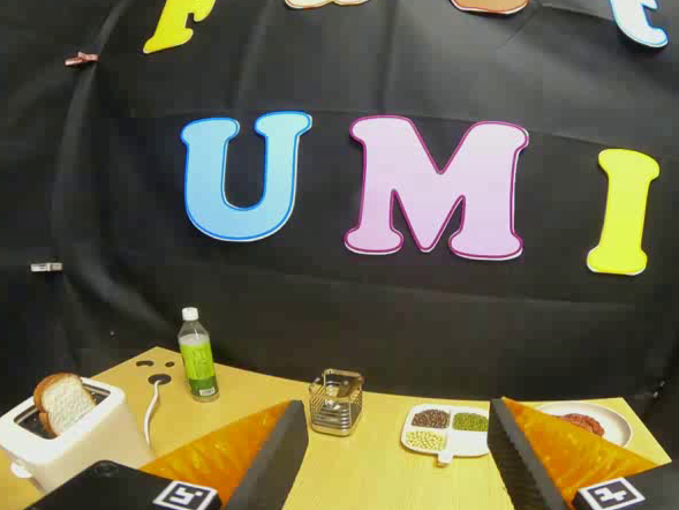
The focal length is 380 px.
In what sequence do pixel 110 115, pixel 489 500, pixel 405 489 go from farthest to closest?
pixel 110 115, pixel 405 489, pixel 489 500

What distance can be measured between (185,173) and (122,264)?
1.139 feet

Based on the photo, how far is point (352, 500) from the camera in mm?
406

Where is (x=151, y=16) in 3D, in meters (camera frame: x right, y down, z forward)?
(-0.645, -0.838, 0.845)

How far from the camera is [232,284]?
0.828 m

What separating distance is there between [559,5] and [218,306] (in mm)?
1131

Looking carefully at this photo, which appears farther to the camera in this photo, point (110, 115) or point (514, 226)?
point (110, 115)

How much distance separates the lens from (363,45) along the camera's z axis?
0.689 meters

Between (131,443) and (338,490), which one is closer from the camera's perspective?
(131,443)

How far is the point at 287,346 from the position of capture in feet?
2.654

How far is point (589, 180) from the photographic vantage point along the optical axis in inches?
24.08

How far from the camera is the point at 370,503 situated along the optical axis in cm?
39.6

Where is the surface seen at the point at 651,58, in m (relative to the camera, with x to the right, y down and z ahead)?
(0.690, -0.537, 0.526)

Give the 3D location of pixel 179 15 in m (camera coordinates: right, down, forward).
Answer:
(-0.514, -0.783, 0.815)

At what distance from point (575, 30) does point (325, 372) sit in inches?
38.21

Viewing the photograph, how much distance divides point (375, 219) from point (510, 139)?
0.320m

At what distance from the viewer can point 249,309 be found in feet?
2.698

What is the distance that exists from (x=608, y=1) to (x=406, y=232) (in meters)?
0.844

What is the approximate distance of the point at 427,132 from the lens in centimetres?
67.8

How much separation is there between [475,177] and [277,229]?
414 millimetres

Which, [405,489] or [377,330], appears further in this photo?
[377,330]

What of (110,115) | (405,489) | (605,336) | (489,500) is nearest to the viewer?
(489,500)

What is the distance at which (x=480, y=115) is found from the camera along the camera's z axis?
2.131ft
